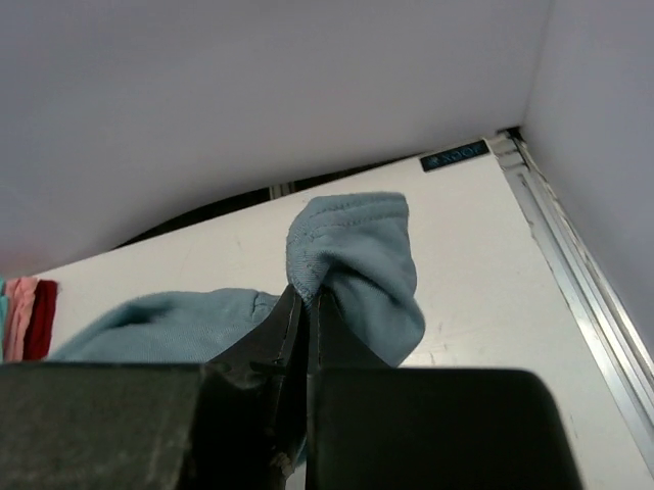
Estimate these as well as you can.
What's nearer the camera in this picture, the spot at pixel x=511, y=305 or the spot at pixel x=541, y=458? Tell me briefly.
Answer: The spot at pixel x=541, y=458 is in front.
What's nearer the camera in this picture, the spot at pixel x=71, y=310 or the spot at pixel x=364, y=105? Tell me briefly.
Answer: The spot at pixel x=364, y=105 is in front.
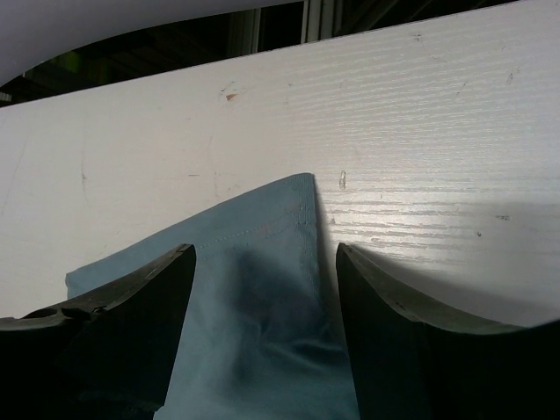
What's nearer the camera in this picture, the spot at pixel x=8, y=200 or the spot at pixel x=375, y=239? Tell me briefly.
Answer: The spot at pixel x=375, y=239 is in front.
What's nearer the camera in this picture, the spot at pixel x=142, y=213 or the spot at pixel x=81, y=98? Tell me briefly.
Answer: The spot at pixel x=142, y=213 is in front.
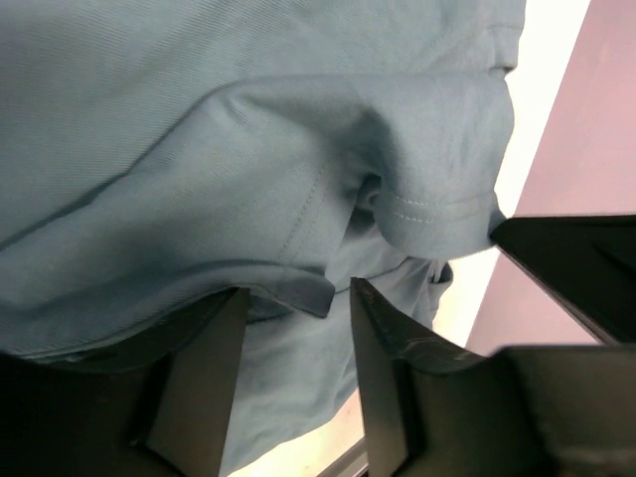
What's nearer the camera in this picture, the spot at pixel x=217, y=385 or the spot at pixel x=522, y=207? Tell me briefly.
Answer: The spot at pixel x=217, y=385 is in front.
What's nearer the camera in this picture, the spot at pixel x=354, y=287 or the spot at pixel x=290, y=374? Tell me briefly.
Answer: The spot at pixel x=354, y=287 is in front.
